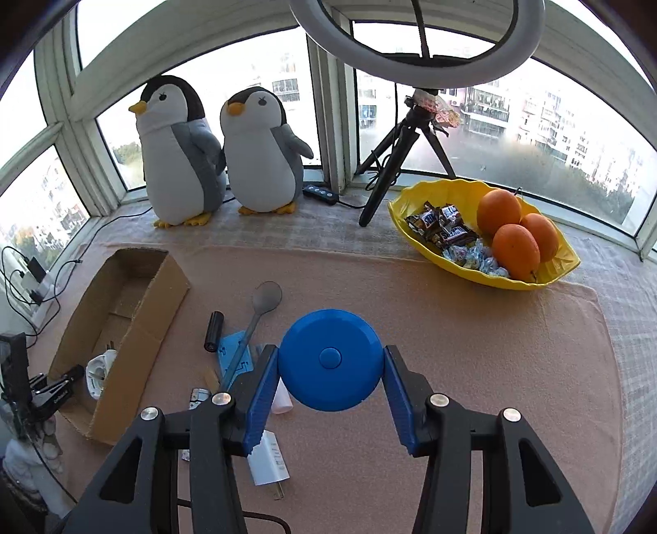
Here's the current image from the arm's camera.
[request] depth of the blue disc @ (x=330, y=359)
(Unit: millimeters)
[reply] 106 mm
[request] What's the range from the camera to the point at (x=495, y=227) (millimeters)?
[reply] 302 mm
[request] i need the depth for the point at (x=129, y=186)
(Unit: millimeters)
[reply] 560 mm
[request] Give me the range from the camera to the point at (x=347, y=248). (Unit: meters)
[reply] 0.346 m
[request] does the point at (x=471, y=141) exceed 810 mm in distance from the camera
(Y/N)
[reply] N
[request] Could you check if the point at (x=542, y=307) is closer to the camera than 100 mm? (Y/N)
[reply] N
